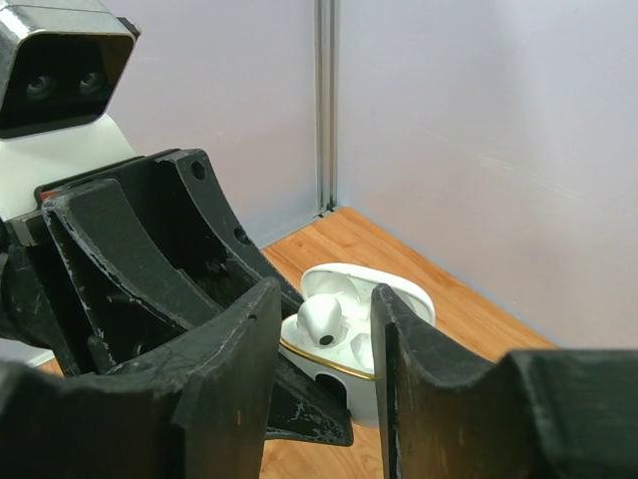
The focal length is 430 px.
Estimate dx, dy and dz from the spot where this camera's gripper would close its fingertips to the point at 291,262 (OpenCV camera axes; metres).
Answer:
(-0.050, 0.025, 0.630)

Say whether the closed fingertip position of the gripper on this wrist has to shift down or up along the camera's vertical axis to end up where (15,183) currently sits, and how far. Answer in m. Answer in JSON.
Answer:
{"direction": "up", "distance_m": 0.035}

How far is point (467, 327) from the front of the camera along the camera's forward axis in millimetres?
657

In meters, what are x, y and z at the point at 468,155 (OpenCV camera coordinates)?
(0.219, -0.124, 0.615)

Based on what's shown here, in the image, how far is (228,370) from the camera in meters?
0.09

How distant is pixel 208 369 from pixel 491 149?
1.922 ft

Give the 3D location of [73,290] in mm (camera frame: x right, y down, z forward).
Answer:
(-86, 18, 154)

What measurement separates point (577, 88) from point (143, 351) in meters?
0.51

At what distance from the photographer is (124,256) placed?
5.39 inches

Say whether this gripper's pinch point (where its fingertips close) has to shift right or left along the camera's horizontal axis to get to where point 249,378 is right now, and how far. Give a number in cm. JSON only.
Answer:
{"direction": "left", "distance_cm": 1.9}

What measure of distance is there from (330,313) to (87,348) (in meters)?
0.09

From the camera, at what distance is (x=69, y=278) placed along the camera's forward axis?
0.15 meters

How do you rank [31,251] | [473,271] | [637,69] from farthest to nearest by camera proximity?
[473,271], [637,69], [31,251]

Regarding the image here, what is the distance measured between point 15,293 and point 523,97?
1.780 ft

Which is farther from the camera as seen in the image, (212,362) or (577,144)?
(577,144)

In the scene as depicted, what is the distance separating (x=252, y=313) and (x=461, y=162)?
58.5 centimetres

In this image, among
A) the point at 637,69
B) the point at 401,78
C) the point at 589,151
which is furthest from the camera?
the point at 401,78

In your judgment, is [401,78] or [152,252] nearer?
[152,252]

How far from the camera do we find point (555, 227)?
55.3 cm

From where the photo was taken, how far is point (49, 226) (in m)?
0.13

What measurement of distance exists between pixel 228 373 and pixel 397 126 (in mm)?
671

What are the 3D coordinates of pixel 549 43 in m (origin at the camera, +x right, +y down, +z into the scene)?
(0.262, -0.222, 0.466)

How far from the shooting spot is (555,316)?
61.0 cm

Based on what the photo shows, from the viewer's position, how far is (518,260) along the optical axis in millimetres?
622

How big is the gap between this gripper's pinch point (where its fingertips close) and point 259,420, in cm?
5.0

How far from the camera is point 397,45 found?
63.4 centimetres

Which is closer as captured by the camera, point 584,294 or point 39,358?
point 584,294
